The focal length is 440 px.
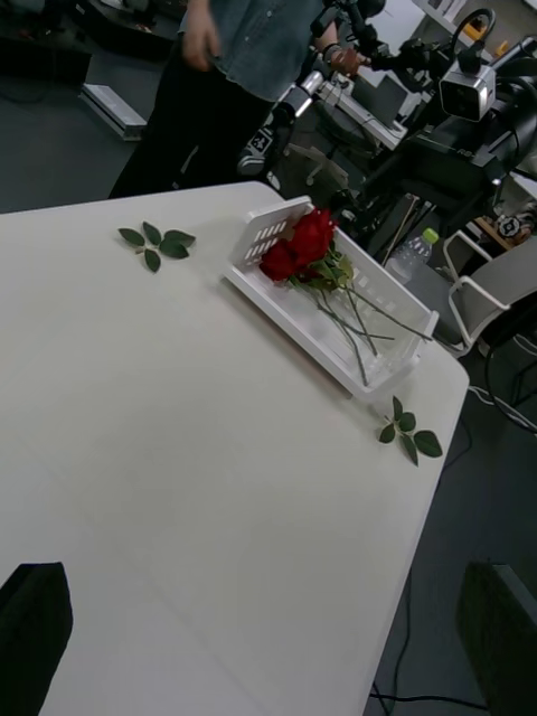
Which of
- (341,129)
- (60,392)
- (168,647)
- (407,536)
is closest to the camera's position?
(168,647)

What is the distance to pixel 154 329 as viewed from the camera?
0.611 metres

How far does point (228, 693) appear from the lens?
0.380 meters

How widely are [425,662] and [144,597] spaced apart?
4.532 feet

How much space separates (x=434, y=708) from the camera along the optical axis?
51.17 inches

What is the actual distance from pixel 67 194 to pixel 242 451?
1.737m

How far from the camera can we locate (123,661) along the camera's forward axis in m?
0.356

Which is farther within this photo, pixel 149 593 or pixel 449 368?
pixel 449 368

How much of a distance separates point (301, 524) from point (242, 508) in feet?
0.267

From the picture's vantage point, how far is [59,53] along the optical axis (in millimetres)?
2271

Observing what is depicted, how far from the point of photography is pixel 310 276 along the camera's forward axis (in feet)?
2.787

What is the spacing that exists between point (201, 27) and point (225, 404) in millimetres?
1045

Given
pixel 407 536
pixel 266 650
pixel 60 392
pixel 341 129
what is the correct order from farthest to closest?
pixel 341 129 → pixel 407 536 → pixel 60 392 → pixel 266 650

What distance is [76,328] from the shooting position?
0.543 m

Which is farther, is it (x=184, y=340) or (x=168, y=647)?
(x=184, y=340)

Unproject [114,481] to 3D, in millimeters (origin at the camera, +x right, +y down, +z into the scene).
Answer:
(-155, 126, 447)

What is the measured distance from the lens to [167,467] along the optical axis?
48.7cm

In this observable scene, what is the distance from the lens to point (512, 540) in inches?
77.47

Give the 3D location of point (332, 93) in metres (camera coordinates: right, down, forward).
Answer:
(0.413, -1.641, 2.691)

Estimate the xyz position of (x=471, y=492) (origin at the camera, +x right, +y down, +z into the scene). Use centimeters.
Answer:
(96.2, 63.2, 204.2)

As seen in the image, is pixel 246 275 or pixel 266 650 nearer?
pixel 266 650

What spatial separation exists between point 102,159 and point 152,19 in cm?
201.8

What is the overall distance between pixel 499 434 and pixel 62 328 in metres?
2.600
